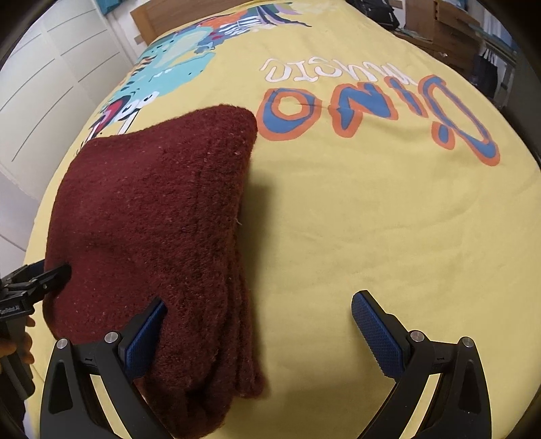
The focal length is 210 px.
Question: I'd like the distance from the camera to the spot at pixel 291,121. (in m) Round it.
Answer: Roughly 0.20 meters

Question: I'd like the distance from the camera to the spot at pixel 296,209. (in m) Round it.
Answer: Roughly 0.16 meters

Question: I'd like the distance from the camera to the spot at pixel 246,401. (in m) Round it.
Answer: Roughly 0.11 meters

Question: I'd like the distance from the camera to the spot at pixel 233,318. (in m) Round it.
Answer: Roughly 0.11 meters

Question: I'd like the distance from the camera to the spot at pixel 249,170. (in m) Round it.
Answer: Roughly 0.19 meters

Question: I'd like the distance from the camera to the spot at pixel 303,259. (in m) Round it.
Answer: Roughly 0.15 meters

